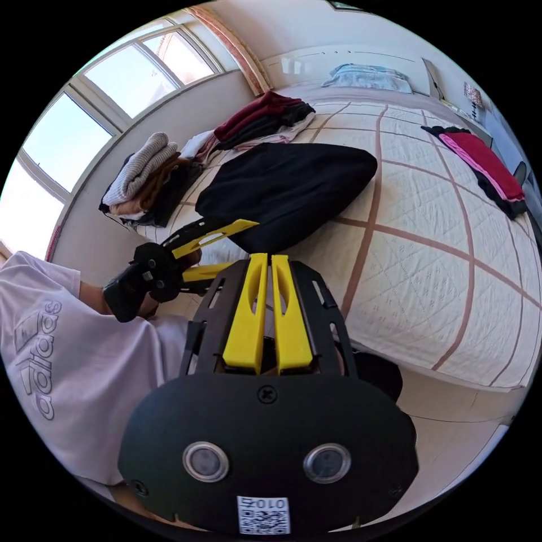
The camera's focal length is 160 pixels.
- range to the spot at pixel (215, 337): 6.6cm.
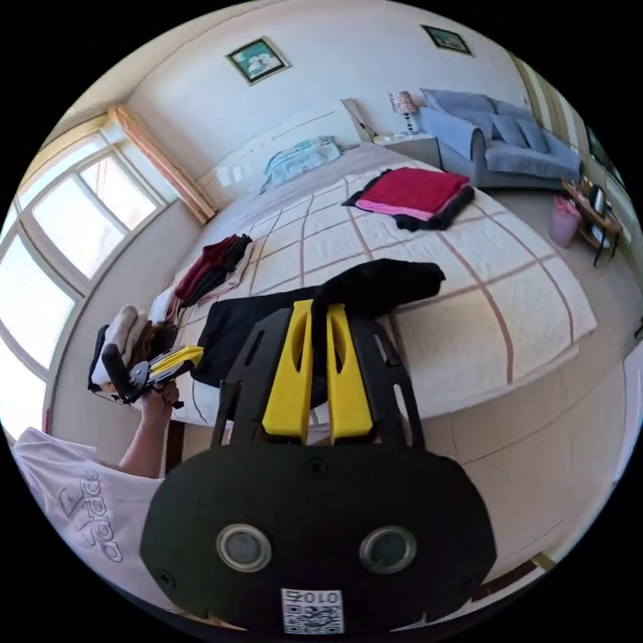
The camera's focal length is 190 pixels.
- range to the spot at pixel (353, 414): 6.3cm.
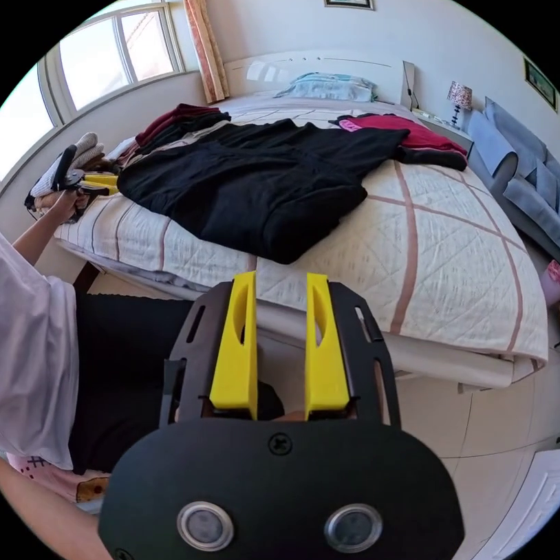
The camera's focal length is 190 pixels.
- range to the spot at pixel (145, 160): 35.9cm.
